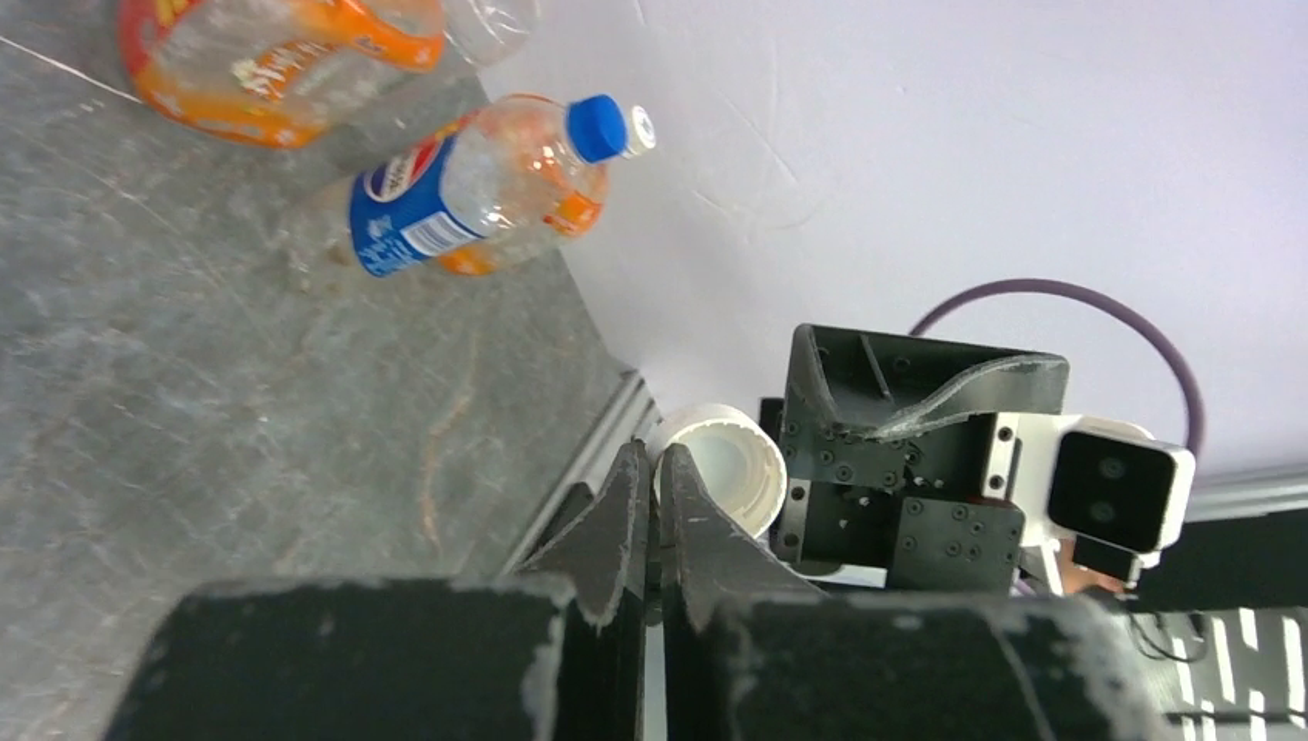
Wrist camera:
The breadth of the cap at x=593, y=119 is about 2.9 cm.
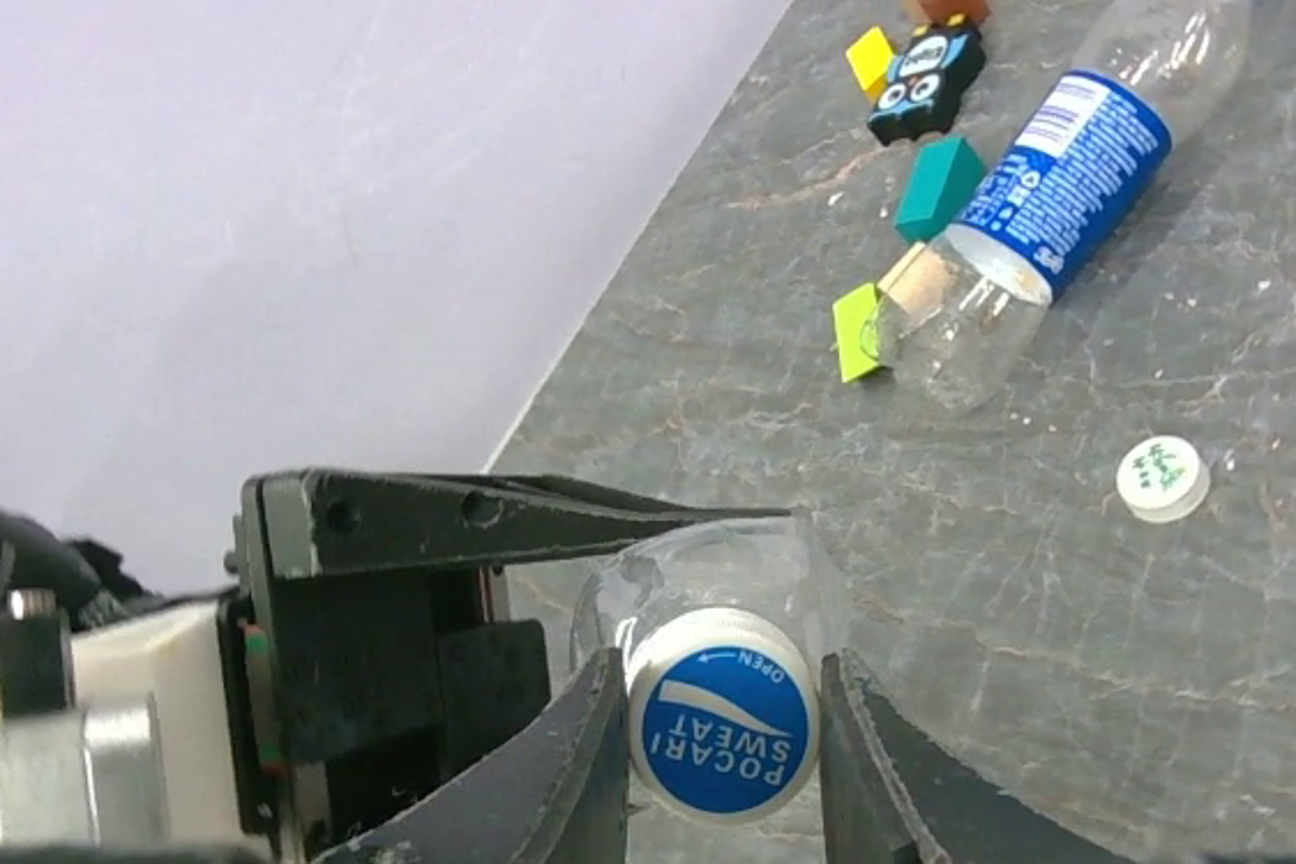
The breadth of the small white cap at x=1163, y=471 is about 3.0 cm.
